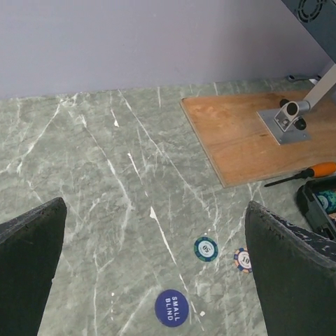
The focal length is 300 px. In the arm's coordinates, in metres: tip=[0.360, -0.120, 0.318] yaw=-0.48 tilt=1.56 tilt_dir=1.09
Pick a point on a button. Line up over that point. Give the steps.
Button: pixel (172, 306)
Going straight down, the gripper lands at: (100, 327)
Error right in the image: about 0.093 m
Error up in the image: about 0.031 m
Image right, in the arm's axes = (cos(yaw), sin(yaw)) = (cos(-0.48), sin(-0.48)) = (0.887, -0.462)
Image up, in the arm's axes = (-sin(yaw), cos(yaw)) = (0.462, 0.887)
Move = error right * image right + error up * image up = 0.093 * (0.887, -0.462) + 0.031 * (0.462, 0.887) = (0.097, -0.015) m
Target = tip + move = (0.360, -0.120) + (0.097, -0.015) = (0.457, -0.135) m
Length of the move = sqrt(0.097^2 + (-0.015)^2) = 0.098 m
Lined up to begin with (within 0.02 m)? 0.098 >= 0.02, so no
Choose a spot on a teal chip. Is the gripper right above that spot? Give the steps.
Teal chip: pixel (206, 248)
Going straight down, the gripper lands at: (100, 327)
Error right in the image: about 0.149 m
Error up in the image: about 0.121 m
Image right, in the arm's axes = (cos(yaw), sin(yaw)) = (cos(-0.48), sin(-0.48)) = (0.887, -0.462)
Image up, in the arm's axes = (-sin(yaw), cos(yaw)) = (0.462, 0.887)
Move = error right * image right + error up * image up = 0.149 * (0.887, -0.462) + 0.121 * (0.462, 0.887) = (0.188, 0.038) m
Target = tip + move = (0.360, -0.120) + (0.188, 0.038) = (0.548, -0.082) m
Length of the move = sqrt(0.188^2 + 0.038^2) = 0.192 m
Lined up (within 0.02 m)? 0.192 >= 0.02, so no
